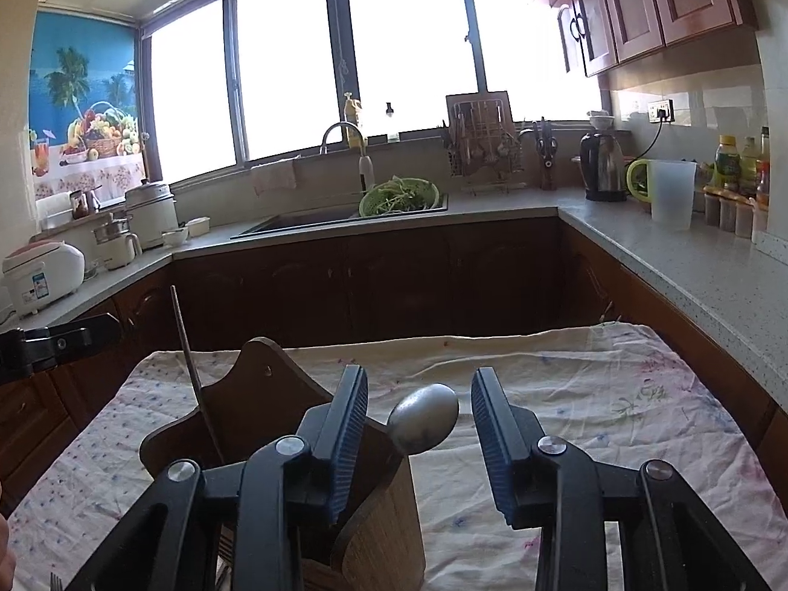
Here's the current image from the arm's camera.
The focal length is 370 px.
Question: A person facing the same way as the camera: which side of the rice cooker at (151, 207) is the plastic jug on for them, left or right?
Answer: right

Question: To blur out the rice cooker for privacy, which half of the image can stay sharp, right or left?
Answer: right

